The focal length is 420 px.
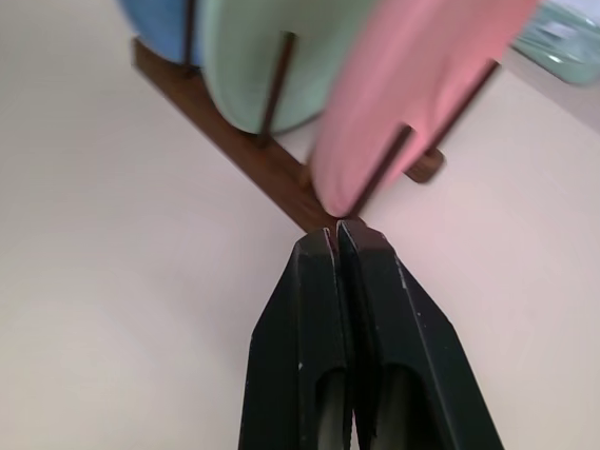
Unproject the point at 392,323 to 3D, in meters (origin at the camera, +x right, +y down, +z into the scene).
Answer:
(0.014, 0.015, 0.063)

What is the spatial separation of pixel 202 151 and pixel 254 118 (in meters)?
0.048

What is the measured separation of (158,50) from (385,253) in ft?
0.768

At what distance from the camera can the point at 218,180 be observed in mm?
266

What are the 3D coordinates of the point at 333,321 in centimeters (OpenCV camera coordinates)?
(0.5, 1.5, 6.5)

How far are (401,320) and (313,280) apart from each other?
0.016 m

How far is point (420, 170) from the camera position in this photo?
0.296 meters

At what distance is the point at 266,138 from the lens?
9.93 inches

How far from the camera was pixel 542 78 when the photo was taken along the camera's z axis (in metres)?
0.486

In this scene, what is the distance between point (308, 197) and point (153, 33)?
0.441 ft

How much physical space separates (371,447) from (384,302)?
0.024 meters

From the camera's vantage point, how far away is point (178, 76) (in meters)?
0.276

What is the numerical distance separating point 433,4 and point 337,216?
0.395 ft

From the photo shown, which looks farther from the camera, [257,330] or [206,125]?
[206,125]

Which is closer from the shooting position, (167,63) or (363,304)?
(363,304)

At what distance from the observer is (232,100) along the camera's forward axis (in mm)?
222

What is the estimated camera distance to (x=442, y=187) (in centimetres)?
30.9

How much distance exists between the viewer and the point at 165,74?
0.900ft

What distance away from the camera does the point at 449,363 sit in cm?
6.1

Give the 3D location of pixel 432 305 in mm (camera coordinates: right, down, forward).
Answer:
(22, 13, 69)
